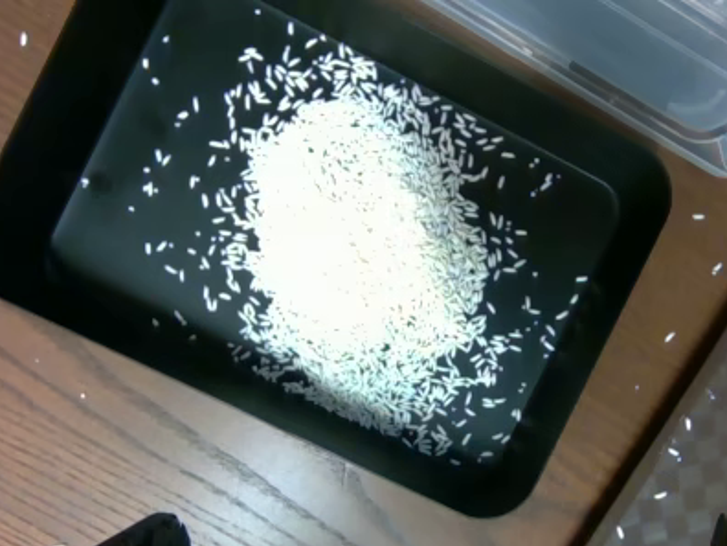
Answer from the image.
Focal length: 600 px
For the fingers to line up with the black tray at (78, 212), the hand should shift 0.18 m to the left.
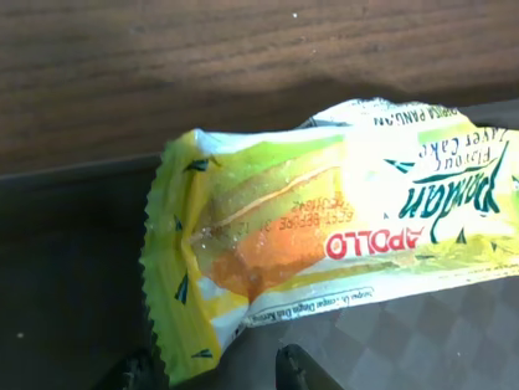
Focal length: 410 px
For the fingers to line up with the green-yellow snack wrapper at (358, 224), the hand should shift 0.04 m to the right.
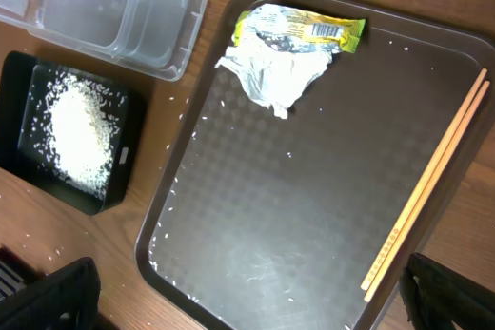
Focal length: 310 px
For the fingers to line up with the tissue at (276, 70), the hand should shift 0.03 m to the right.
